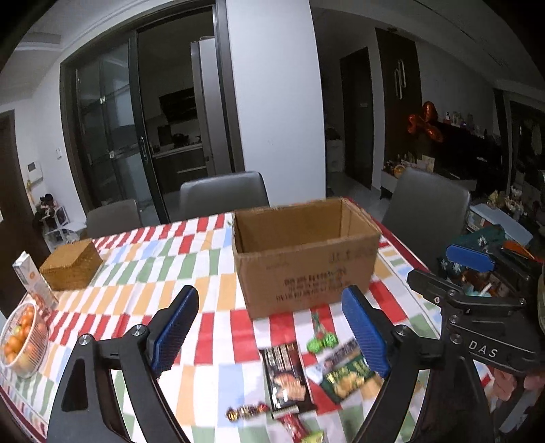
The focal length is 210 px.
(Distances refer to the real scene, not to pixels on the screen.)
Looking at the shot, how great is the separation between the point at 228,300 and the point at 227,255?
159 mm

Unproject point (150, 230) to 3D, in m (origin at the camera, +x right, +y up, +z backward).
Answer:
(-0.456, 0.005, -0.709)

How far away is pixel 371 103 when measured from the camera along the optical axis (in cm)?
214.6

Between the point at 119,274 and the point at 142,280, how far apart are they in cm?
11.3

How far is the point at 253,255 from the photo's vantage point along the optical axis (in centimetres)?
28.2

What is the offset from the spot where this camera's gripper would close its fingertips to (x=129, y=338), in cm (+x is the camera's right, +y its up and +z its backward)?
(-5.8, -1.0, 6.6)

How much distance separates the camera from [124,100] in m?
1.092

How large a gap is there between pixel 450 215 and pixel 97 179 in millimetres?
2398

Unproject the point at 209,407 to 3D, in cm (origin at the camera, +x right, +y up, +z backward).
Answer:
(-8.8, -25.4, -21.5)

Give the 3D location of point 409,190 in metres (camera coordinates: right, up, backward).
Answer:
(0.597, 0.177, -0.741)

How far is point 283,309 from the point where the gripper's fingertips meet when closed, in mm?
245

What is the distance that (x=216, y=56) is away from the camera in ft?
3.420

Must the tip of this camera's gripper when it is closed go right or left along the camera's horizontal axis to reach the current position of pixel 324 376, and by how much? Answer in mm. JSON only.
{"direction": "right", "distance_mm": 79}

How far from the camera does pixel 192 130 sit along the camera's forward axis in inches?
122.50

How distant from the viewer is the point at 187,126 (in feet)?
10.107

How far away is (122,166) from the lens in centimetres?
136.1

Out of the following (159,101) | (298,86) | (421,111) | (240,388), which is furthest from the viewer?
(159,101)

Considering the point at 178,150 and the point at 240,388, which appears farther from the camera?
the point at 178,150

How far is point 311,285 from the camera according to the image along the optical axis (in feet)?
1.069

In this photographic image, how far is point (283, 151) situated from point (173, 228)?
0.984 m

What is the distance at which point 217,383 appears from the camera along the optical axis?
25.1cm

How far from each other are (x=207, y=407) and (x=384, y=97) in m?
2.843

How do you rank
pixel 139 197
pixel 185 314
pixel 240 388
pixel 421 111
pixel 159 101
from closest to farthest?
1. pixel 185 314
2. pixel 240 388
3. pixel 139 197
4. pixel 421 111
5. pixel 159 101

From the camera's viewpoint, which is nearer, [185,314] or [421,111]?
[185,314]

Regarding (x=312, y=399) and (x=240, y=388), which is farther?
(x=240, y=388)

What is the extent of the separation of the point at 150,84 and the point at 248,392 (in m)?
3.983

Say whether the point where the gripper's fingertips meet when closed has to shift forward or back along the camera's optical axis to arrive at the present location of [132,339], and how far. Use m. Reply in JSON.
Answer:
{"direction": "back", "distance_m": 0.066}
